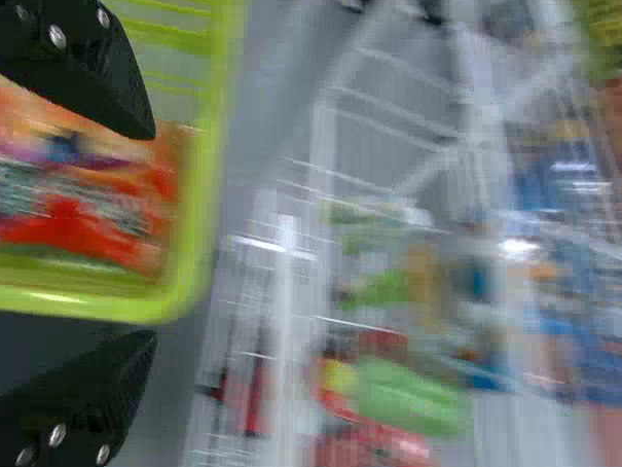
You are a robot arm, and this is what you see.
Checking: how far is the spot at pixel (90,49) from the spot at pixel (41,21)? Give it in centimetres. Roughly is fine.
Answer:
Close to 2 cm.
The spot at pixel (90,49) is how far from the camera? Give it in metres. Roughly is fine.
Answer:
That's 0.11 m.
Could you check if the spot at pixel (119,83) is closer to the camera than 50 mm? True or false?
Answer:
false
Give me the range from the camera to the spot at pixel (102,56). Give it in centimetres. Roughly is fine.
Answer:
It's 11 cm away.
